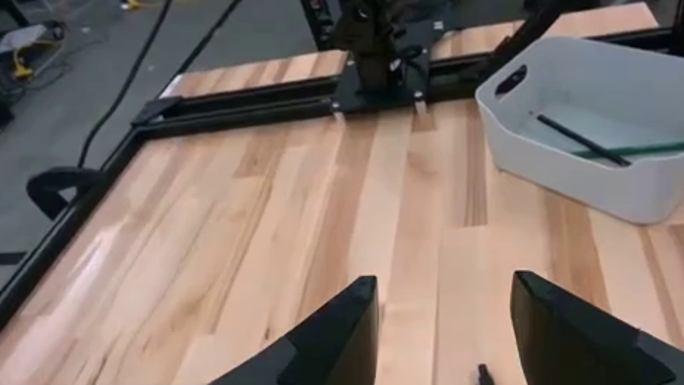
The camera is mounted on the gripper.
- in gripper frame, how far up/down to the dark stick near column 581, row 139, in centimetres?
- down by 4.1 centimetres
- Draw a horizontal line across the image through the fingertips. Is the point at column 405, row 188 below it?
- no
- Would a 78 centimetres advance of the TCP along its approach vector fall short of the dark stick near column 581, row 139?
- no
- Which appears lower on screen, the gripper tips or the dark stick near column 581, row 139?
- the gripper tips
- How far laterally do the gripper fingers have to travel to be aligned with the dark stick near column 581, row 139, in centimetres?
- right by 17.3 centimetres
